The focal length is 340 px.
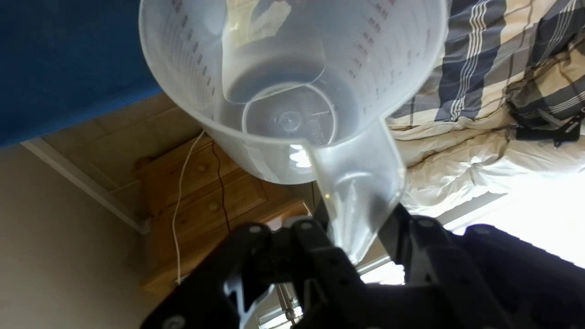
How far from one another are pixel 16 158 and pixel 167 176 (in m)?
0.556

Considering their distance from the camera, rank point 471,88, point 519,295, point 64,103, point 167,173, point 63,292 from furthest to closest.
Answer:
point 167,173 → point 63,292 → point 471,88 → point 64,103 → point 519,295

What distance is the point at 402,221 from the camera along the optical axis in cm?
14.4

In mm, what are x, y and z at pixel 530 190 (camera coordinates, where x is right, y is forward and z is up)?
(1057, 1501, -105)

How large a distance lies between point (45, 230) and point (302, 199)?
968 millimetres

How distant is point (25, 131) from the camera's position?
36.7cm

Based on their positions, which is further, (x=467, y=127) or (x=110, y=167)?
(x=110, y=167)

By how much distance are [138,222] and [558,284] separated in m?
2.058

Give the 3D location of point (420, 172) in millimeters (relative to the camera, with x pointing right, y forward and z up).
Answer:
(458, 1225, -21)

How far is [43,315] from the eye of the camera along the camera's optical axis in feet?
3.507

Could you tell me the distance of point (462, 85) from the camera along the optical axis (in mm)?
1041

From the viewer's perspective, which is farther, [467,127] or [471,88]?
[467,127]

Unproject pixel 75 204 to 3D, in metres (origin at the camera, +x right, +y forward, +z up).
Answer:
(-0.966, 1.474, -0.162)

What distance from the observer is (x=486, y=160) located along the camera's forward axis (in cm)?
135.5

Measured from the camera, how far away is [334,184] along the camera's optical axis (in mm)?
143

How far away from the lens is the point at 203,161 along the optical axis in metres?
1.566

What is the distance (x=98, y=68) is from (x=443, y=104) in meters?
1.000

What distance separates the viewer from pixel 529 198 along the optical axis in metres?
1.860

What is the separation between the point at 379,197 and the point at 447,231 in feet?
0.103

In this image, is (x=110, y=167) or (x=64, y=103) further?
(x=110, y=167)

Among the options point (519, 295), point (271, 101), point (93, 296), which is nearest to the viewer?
point (519, 295)

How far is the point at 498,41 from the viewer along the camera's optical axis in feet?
3.126

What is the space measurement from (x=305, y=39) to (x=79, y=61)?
25.3 centimetres
